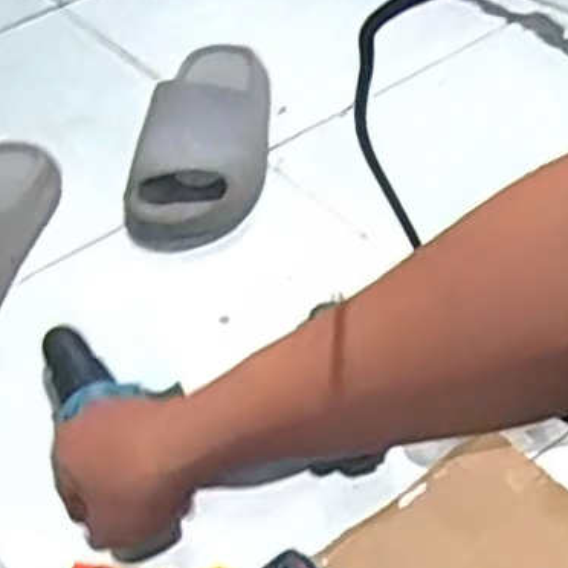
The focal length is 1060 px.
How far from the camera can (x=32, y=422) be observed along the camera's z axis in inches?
31.98

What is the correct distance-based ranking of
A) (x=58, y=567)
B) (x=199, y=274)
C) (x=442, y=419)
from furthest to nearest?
1. (x=199, y=274)
2. (x=58, y=567)
3. (x=442, y=419)

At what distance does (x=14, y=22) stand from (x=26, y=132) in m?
0.210

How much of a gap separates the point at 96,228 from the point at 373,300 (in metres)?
0.672

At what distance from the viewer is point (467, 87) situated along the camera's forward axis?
1.130m

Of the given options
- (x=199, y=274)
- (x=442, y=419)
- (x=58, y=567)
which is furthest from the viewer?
(x=199, y=274)

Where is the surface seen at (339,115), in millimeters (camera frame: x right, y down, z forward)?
(56, -173, 1079)

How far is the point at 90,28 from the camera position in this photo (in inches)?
49.61

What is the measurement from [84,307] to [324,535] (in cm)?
29.7

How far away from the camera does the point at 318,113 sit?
1.086 metres

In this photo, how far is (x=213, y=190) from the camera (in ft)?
3.158

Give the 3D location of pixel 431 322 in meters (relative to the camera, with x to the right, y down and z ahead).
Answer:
(0.064, 0.016, 0.477)

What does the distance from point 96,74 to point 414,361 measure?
0.815 metres

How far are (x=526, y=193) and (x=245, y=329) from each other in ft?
1.434

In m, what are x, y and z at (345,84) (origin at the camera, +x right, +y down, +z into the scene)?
(0.066, -0.214, 1.132)

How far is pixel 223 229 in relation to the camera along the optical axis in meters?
0.960

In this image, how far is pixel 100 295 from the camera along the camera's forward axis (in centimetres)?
91.2

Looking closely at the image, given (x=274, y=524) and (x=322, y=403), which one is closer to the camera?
(x=322, y=403)

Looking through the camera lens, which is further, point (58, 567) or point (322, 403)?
point (58, 567)

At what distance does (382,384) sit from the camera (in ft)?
1.584

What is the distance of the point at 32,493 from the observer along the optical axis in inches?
30.15

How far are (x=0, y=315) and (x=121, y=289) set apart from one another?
0.348 feet

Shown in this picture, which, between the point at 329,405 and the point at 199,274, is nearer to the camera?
the point at 329,405
